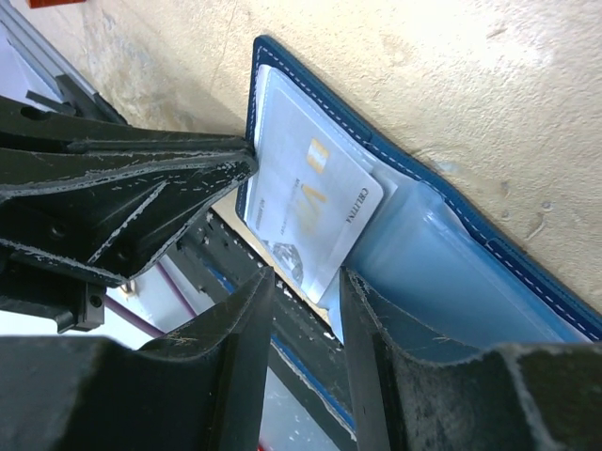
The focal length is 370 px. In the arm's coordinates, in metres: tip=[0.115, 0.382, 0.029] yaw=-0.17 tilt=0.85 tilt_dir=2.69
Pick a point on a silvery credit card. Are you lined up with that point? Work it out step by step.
Silvery credit card: at (312, 202)
Going straight down, the gripper lands at: (322, 264)
Error right in the picture ~ -0.007 m
Error up in the picture ~ 0.027 m
Picture right, in the arm's axes = (cos(yaw), sin(yaw)) = (cos(-0.17), sin(-0.17)) = (0.986, -0.169)
Picture up, in the arm's axes = (-sin(yaw), cos(yaw)) = (0.169, 0.986)
Move = error right * picture right + error up * picture up = -0.007 * (0.986, -0.169) + 0.027 * (0.169, 0.986) = (-0.002, 0.028) m
Goal = tip + move = (0.115, 0.382) + (-0.002, 0.028) = (0.113, 0.410) m
Length of the move = sqrt((-0.002)**2 + 0.028**2) = 0.028 m
Lined up (within 0.02 m)? 0.028 >= 0.02, so no
